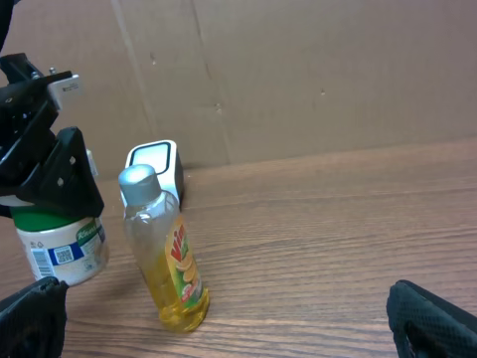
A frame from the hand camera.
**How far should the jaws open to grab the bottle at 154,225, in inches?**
Approximately 1.8 in.

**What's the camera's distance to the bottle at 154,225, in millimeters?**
Somewhere near 263 mm.

